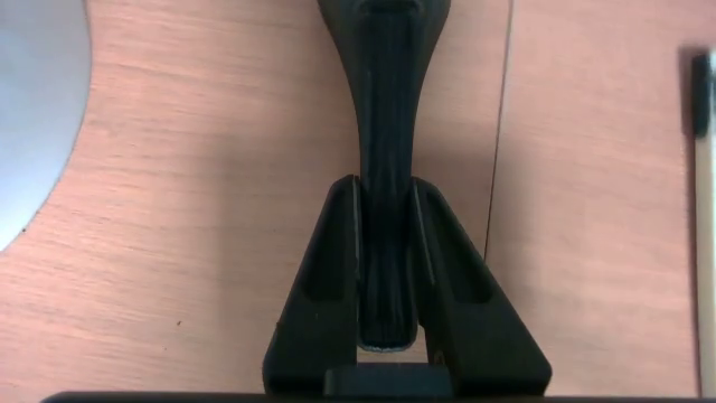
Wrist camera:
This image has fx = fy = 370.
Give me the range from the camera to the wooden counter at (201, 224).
14.1cm
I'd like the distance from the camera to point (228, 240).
14.0cm
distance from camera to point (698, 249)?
13.7cm
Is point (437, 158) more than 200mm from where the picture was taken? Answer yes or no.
No
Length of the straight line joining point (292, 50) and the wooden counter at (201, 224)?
7.9cm
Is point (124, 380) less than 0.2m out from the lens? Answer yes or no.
Yes
